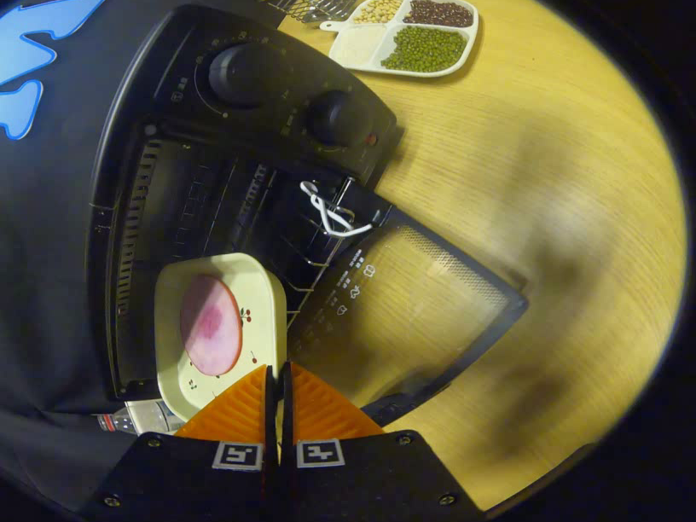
Operator: How far does the plate at x=259, y=308 lie from the point of view of this shot, in m? Just the number.
Robot: 0.141
Operator: Estimate depth: the point at x=115, y=130. [m] Just the number.
Robot: 0.070
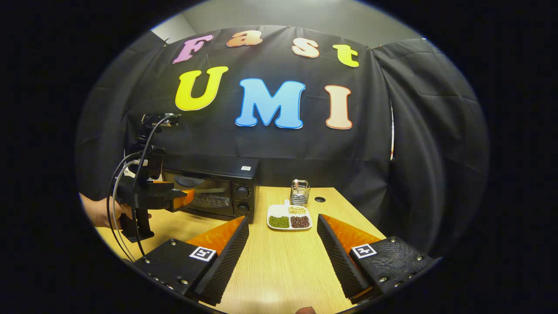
Operator: How far does the oven at x=213, y=192 lie from the point of view of this shot, in m? Just the number.
Robot: 0.372
Operator: Estimate depth: the table at x=279, y=261. [m] Just the number.
Robot: 0.252
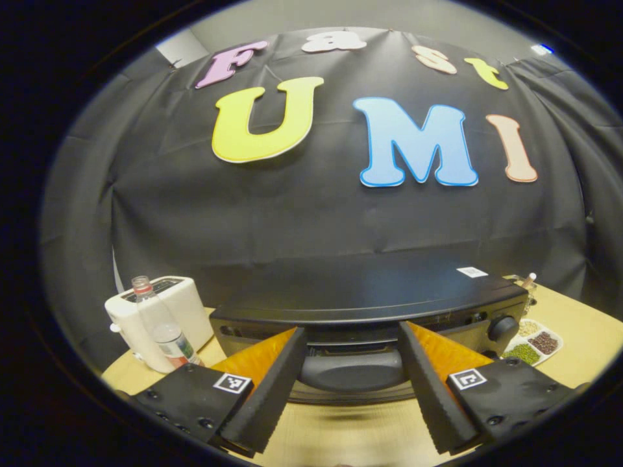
Operator: How far does the closed oven at x=371, y=295 lie from the point of view of this shot, in m? Just the number.
Robot: 0.208
Operator: Estimate depth: the point at x=227, y=101. [m] Just the number.
Robot: 0.538
